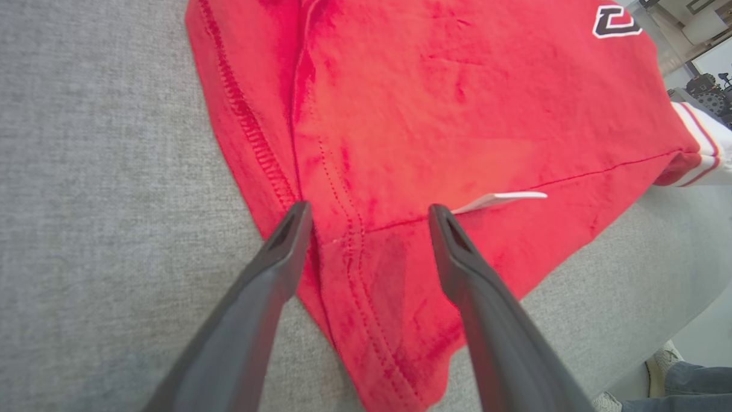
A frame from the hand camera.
Prompt: Does the spot at pixel (502,312) fall at a range of less than 11 centimeters from the camera?
Response: yes

Prompt: Not the pixel distance, the real one: how far is the spot at pixel (562,340) from the hem at (354,269) (cm)? Just the number.
Response: 13.1

Prompt: Given 30 centimeters, is the hem at (354,269) nearer the camera than that?
Response: yes

Prompt: For this image, determine the depth of the spot at pixel (594,376). Measure in cm. Just the number.
Response: 17.2

Prompt: Length of the straight line joining the spot at pixel (199,9) and the spot at pixel (340,250) (cm)? Just the number.
Response: 10.8

Prompt: Distance of the spot at pixel (199,9) from the lens (cm)? Just the number.
Response: 10.8

Prompt: Between the spot at pixel (562,340) and the spot at pixel (81,134), which is nearer the lens?
Response: spot at pixel (81,134)

Prompt: If I'm looking through this camera, how far away is the spot at pixel (107,260) (cm)? Just the number.
Response: 8.0

